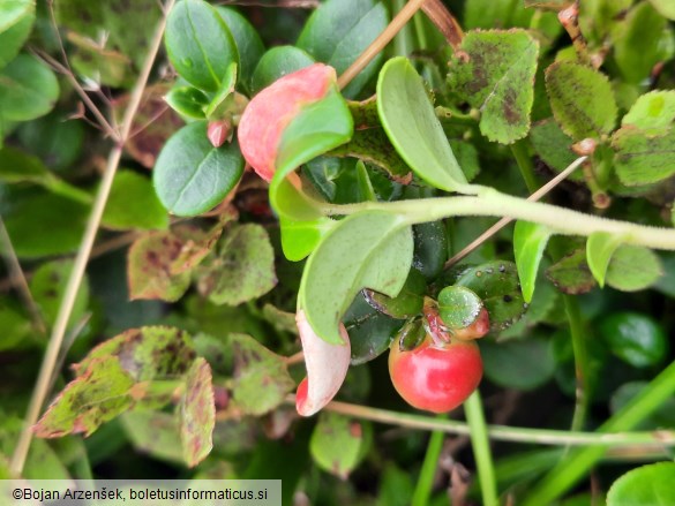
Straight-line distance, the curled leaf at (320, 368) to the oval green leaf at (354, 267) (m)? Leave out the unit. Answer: 0.010
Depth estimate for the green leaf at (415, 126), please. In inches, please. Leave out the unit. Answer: 3.5
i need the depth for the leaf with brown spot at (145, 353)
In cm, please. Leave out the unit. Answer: 11.8
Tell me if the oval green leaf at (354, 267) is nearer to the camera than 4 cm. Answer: no
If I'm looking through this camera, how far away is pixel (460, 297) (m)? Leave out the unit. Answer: 0.094
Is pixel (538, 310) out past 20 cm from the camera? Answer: no
